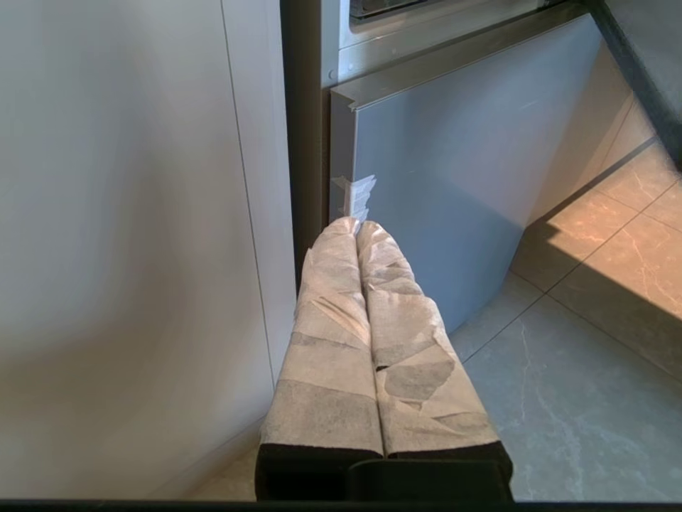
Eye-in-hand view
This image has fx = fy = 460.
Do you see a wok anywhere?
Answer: no
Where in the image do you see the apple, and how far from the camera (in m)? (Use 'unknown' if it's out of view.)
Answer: unknown
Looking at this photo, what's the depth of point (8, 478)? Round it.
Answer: 0.58 m
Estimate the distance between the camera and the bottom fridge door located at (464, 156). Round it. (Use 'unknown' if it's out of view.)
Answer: 0.75 m
